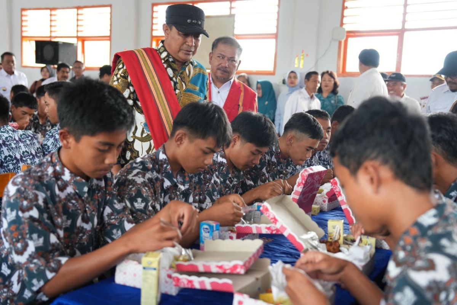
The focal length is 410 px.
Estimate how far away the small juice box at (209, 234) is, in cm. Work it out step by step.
Edge pixels: (203, 221), (203, 249)
Real size ≈ 9.6 cm
Apparent size = 249 - 221 = 28 px
Depth = focal length * real size / apparent size = 410 * 9.6 / 28 = 140.6 cm
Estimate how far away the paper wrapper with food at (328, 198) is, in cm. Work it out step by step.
Edge pixels: (320, 186), (330, 210)
Real size ≈ 14.7 cm
Apparent size = sqrt((330 - 320)^2 + (210 - 186)^2) = 26 px
Depth = focal length * real size / apparent size = 410 * 14.7 / 26 = 231.8 cm
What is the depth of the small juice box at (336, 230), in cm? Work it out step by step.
Edge pixels: (340, 219), (340, 244)
Real size ≈ 9.6 cm
Apparent size = 244 - 219 = 25 px
Depth = focal length * real size / apparent size = 410 * 9.6 / 25 = 157.4 cm
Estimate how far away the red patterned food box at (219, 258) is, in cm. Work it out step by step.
Edge pixels: (176, 262), (255, 261)
Real size ≈ 22.6 cm
Apparent size = sqrt((255 - 176)^2 + (262 - 261)^2) = 79 px
Depth = focal length * real size / apparent size = 410 * 22.6 / 79 = 117.3 cm
